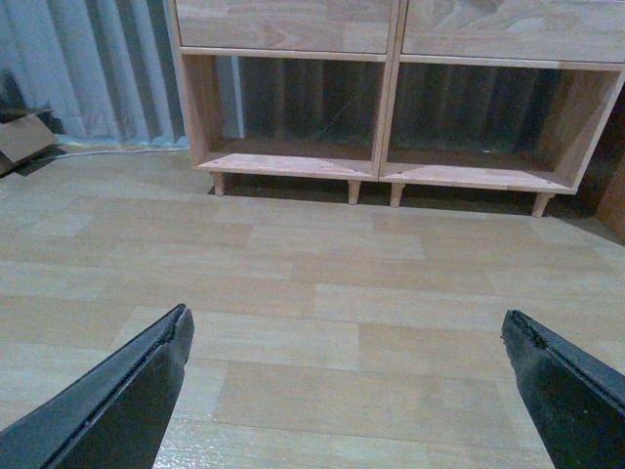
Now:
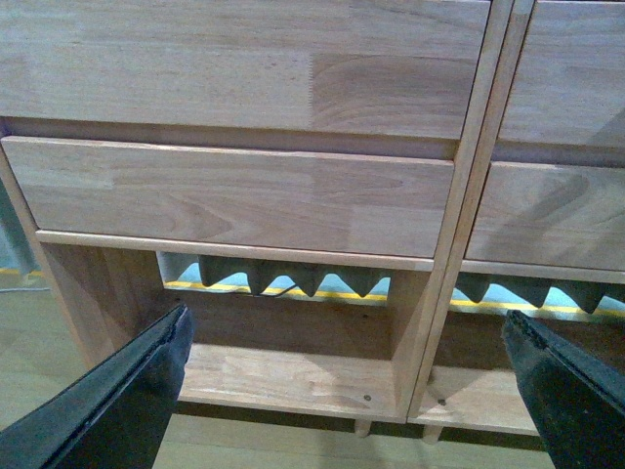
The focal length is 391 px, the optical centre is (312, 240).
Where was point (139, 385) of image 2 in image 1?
on the gripper
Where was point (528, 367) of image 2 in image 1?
on the gripper
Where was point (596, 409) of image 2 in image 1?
on the gripper
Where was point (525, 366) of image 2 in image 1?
on the gripper
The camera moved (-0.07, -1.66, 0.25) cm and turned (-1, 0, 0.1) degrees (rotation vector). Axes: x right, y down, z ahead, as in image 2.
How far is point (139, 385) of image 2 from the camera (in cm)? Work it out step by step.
Same point in image 1: it moves with the camera, so can't triangulate
Estimated depth ≈ 7.5 cm
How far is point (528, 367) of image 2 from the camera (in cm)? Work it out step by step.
Same point in image 1: it moves with the camera, so can't triangulate
Estimated depth ≈ 9.0 cm
